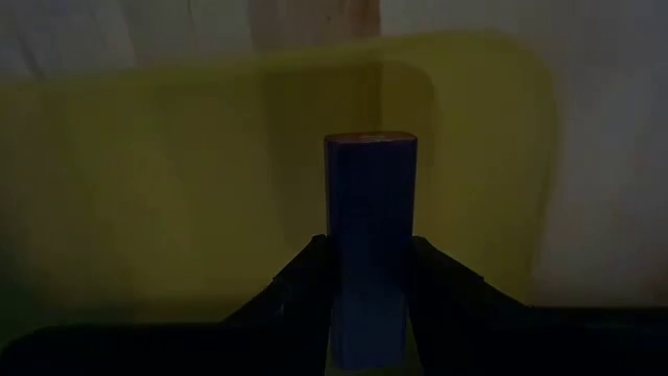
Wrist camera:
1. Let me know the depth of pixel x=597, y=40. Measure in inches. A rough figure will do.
4 inches
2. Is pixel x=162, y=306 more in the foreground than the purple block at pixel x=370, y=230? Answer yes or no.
No
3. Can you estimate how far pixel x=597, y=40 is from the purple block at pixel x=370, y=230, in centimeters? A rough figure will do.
10 centimeters
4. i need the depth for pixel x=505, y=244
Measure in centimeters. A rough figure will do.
15 centimeters
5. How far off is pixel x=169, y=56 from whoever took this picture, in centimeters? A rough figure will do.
13 centimeters
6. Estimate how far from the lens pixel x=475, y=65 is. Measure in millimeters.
118 millimeters
